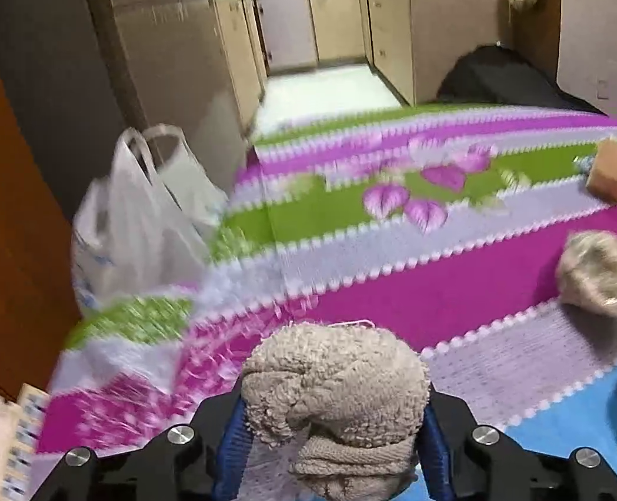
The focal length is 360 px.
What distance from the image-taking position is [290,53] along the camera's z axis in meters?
2.697

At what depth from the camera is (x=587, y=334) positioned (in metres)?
0.175

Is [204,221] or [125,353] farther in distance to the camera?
[204,221]

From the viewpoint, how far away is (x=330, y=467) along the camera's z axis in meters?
0.085

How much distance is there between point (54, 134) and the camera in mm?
614

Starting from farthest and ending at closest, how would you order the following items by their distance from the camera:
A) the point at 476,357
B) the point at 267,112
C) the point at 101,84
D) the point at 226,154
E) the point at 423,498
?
the point at 267,112 > the point at 226,154 > the point at 101,84 > the point at 476,357 > the point at 423,498

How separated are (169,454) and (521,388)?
180 mm

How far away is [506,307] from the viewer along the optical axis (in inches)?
8.08

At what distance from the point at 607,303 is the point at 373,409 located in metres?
0.179

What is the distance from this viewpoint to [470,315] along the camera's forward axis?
206mm

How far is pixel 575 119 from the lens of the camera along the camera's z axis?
413 mm

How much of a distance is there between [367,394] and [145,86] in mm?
733

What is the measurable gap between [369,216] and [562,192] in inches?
7.65

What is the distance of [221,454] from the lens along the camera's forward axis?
0.071m

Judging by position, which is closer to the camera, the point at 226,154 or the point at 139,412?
the point at 139,412

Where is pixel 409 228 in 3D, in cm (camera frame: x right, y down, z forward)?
(7.9, -1.8, 27.6)

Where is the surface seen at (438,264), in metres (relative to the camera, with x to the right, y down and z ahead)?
(0.091, 0.009, 0.243)
